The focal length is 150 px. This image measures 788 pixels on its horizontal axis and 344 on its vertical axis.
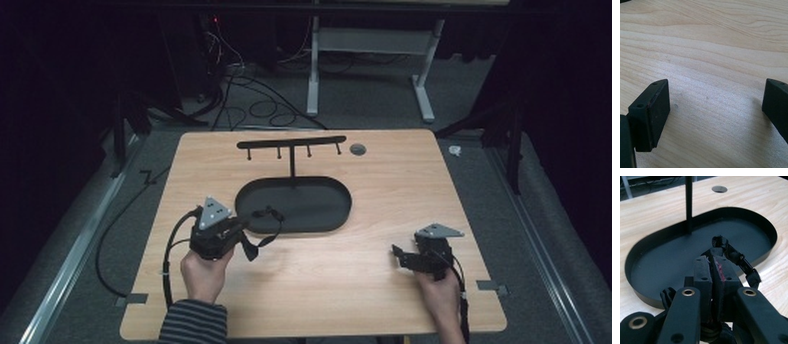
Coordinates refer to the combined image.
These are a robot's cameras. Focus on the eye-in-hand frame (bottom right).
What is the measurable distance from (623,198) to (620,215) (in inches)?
58.23

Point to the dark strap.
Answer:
(735, 258)

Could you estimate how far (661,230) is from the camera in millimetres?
291

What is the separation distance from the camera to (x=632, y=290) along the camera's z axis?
0.779 feet

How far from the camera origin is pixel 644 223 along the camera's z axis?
349 mm

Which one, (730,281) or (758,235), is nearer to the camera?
(730,281)

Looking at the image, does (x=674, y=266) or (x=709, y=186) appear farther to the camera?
(x=709, y=186)

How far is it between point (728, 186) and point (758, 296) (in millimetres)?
499

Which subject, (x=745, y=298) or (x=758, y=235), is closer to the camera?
(x=745, y=298)

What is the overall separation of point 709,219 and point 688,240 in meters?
0.077

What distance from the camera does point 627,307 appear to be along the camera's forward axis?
218mm

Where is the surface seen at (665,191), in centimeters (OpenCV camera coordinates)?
(-11.9, -20.8, 45.6)

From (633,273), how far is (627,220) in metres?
0.165

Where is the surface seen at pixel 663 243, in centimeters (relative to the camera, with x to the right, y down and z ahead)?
(-8.4, -3.4, 30.6)

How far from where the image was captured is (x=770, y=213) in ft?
1.334

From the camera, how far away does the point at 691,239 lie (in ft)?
1.053

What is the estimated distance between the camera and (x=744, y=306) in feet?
0.212

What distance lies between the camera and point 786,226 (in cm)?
37.2
